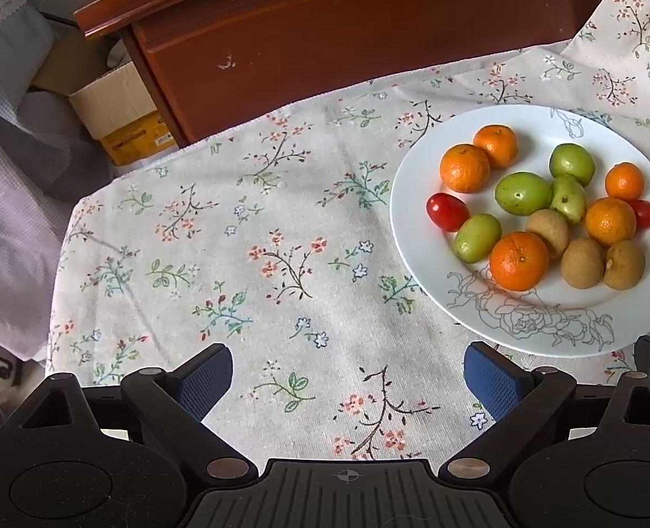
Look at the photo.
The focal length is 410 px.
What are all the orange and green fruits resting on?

They are resting on a white plate.

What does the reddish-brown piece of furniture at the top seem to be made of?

Polished or varnished wood.

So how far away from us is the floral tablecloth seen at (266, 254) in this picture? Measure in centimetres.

about 27.6 cm

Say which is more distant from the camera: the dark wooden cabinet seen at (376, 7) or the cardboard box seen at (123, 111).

the cardboard box

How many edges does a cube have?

A cube has twelve edges.

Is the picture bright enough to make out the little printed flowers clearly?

Yes, the scene is well lit and the printed flowers are easy to see.

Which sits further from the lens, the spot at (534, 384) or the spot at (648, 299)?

the spot at (648, 299)

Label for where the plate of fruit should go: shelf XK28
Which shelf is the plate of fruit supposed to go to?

The plate of fruit should go to shelf XK28.

